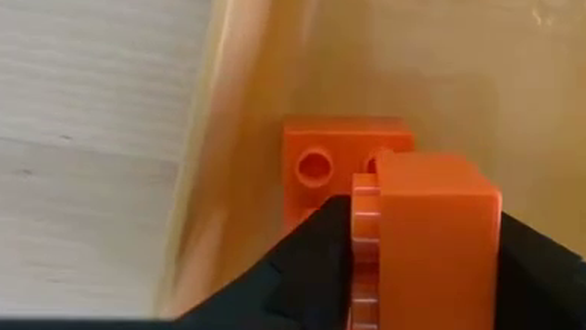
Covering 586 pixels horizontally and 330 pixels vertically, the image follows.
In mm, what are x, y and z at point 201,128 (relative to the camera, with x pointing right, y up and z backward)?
(-26, 11, -144)

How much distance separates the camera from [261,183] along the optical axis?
14.9 cm

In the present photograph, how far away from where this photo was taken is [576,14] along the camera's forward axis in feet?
0.427

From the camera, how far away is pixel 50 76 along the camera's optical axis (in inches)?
5.76

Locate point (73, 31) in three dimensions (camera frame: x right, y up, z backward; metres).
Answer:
(-0.060, 0.037, -0.143)

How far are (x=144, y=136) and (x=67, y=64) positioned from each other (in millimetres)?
28

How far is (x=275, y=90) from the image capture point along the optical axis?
0.465 ft

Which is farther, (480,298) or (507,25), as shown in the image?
(507,25)

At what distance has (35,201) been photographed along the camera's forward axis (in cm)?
15.6

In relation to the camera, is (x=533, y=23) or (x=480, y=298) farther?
(x=533, y=23)

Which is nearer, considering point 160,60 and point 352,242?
point 352,242

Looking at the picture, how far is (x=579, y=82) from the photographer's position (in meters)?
0.135

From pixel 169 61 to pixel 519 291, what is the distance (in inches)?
4.36

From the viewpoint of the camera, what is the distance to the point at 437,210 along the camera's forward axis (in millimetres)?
80

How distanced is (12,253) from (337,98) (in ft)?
0.354

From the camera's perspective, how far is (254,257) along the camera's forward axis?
15.6 cm

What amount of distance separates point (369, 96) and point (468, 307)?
2.90 inches

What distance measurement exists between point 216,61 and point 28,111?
0.056 m

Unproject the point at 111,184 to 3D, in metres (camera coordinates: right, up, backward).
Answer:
(-0.053, -0.006, -0.154)

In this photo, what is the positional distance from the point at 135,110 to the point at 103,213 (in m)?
0.033

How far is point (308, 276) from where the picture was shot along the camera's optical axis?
7.2cm
